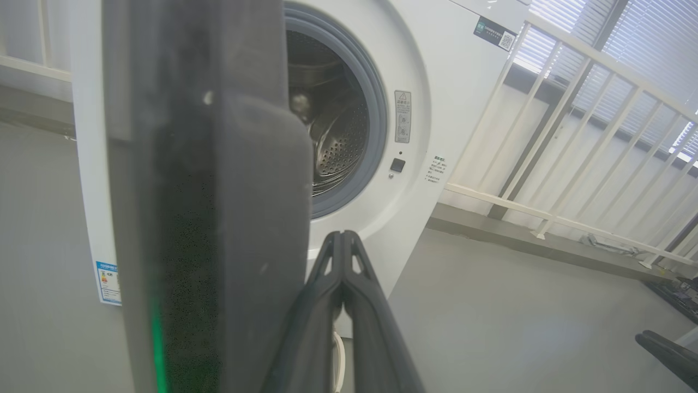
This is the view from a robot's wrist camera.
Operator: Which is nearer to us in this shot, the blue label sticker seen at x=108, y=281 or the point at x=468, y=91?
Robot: Pretty sure it's the point at x=468, y=91.
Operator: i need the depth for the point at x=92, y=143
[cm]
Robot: Around 38.0 centimetres.
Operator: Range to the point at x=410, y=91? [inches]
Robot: Looks like 16.2 inches.
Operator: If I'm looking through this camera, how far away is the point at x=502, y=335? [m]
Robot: Depth: 0.837 metres.
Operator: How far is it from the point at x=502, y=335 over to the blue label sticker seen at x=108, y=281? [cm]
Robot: 104.3 centimetres
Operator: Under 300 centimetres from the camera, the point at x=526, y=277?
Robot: Yep
